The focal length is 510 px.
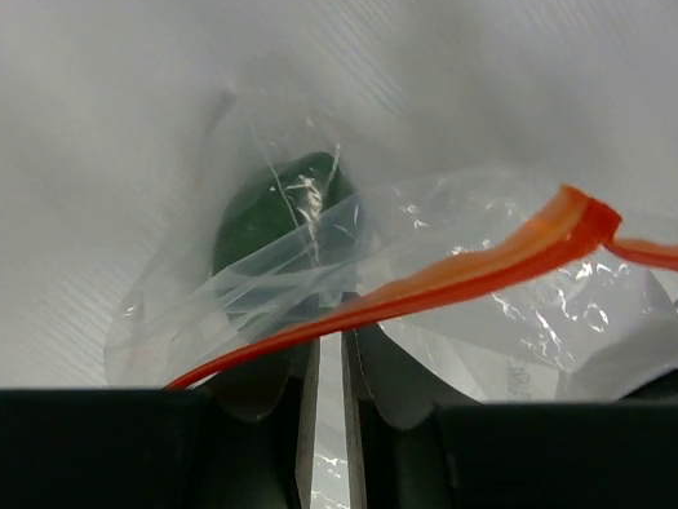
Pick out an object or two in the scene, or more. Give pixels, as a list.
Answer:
- strip (461,269)

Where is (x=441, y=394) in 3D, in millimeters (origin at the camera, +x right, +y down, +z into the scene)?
(16, 22, 79)

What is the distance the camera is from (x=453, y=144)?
0.263m

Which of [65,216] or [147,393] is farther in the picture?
[65,216]

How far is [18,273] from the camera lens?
24.1cm

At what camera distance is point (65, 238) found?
0.789 feet

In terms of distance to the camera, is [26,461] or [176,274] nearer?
[26,461]

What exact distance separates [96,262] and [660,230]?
0.315m

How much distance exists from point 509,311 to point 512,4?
0.540 ft

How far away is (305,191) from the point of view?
9.92 inches

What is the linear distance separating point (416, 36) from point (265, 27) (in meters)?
0.074

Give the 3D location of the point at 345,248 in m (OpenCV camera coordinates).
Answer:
(0.003, -0.003, 0.261)

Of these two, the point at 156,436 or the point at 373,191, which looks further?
the point at 373,191

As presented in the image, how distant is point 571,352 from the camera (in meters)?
0.295

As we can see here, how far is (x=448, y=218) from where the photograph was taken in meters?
0.274

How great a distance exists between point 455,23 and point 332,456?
0.809ft

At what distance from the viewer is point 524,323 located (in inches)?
11.62

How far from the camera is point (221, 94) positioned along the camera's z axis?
9.27 inches
